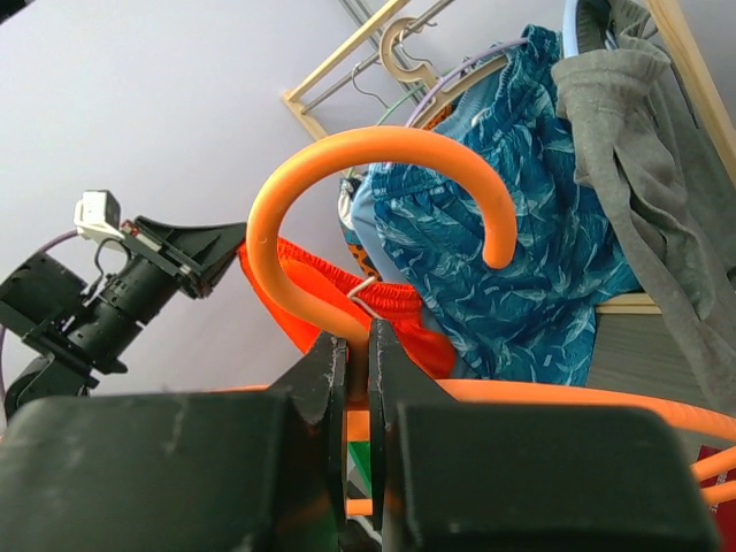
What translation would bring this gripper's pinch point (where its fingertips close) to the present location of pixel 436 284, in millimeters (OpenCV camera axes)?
(104, -4, 533)

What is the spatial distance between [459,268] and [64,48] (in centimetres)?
69.1

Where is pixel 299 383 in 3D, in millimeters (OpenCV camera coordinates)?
(-14, 21, 89)

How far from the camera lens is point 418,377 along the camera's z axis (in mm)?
93

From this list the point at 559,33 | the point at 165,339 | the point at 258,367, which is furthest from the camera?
the point at 258,367

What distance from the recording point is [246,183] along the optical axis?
832mm

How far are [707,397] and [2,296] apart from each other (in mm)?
651

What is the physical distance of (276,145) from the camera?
2.792ft

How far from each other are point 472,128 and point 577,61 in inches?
10.12

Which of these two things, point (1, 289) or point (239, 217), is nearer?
point (1, 289)

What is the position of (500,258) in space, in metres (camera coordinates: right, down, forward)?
(0.031, -0.004, 0.106)

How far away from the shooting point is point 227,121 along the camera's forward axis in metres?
0.803

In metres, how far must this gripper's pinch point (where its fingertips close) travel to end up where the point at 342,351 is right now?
0.039

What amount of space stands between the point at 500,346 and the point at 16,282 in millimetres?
666

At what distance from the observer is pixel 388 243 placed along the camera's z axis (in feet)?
2.121

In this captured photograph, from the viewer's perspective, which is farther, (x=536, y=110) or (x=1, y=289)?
(x=536, y=110)

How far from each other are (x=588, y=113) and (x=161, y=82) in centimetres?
68.4

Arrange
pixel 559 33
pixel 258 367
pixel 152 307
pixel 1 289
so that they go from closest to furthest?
1. pixel 1 289
2. pixel 152 307
3. pixel 559 33
4. pixel 258 367

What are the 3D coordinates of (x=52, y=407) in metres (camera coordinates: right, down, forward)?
(-0.024, 0.010, 0.034)

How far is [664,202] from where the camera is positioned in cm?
40.0

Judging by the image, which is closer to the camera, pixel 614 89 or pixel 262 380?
pixel 614 89

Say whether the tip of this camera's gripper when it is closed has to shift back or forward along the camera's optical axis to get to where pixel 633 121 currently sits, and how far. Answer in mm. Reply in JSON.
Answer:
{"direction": "forward", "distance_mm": 245}

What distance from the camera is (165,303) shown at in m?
0.477

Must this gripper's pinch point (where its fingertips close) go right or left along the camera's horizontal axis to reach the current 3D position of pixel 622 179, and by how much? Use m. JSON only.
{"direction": "right", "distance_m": 0.199}

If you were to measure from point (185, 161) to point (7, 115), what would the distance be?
9.88 inches

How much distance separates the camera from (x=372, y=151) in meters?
0.085

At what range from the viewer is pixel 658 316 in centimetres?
69.9
